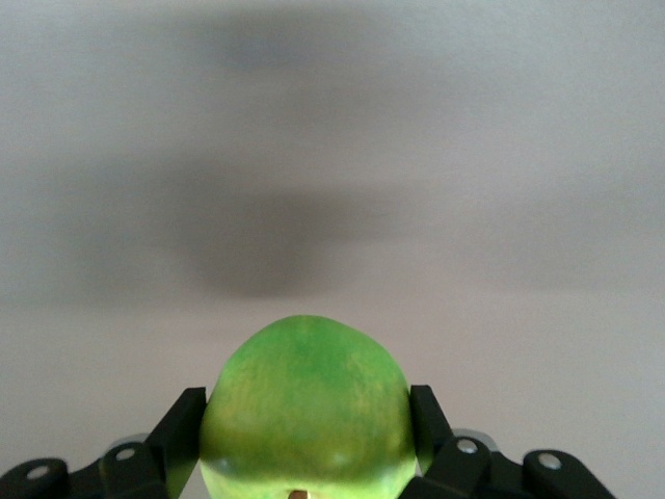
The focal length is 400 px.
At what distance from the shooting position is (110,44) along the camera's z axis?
0.789 feet

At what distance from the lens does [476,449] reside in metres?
0.106

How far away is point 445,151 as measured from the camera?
0.265 meters

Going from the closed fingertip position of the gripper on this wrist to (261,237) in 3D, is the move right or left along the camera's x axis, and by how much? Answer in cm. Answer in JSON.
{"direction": "left", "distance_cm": 4.6}

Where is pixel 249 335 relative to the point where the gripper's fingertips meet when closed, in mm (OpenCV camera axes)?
(-66, 16, 200)

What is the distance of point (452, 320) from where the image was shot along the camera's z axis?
34.1 centimetres

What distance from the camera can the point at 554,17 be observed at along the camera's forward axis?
221 mm

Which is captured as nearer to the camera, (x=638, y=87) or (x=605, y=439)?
(x=638, y=87)

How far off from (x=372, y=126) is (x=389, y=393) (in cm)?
17.6

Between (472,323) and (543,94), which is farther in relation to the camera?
(472,323)

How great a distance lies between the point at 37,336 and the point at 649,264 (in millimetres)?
534

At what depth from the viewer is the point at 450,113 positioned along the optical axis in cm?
25.1

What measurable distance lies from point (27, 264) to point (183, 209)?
0.156m

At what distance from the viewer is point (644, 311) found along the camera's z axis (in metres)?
0.325

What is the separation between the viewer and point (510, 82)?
0.240m

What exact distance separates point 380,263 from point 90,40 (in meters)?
0.240

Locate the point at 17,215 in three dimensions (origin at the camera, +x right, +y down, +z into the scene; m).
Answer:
(-0.247, -0.028, 0.310)

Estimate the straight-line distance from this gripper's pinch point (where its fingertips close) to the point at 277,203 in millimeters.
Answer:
162

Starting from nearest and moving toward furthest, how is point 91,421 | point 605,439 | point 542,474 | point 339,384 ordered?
point 542,474
point 339,384
point 605,439
point 91,421

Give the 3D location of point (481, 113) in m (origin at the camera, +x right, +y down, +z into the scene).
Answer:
(0.092, -0.086, 0.250)

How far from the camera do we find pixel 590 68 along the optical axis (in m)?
0.233

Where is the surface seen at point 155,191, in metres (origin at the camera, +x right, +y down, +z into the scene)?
(-0.131, -0.043, 0.292)

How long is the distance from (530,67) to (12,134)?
13.41 inches

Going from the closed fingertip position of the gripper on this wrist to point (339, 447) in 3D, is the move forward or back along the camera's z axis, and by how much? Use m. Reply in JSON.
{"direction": "back", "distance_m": 0.042}

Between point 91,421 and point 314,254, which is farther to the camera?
point 91,421

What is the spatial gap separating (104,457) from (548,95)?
0.913 feet

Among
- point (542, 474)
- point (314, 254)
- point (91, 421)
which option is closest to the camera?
point (542, 474)
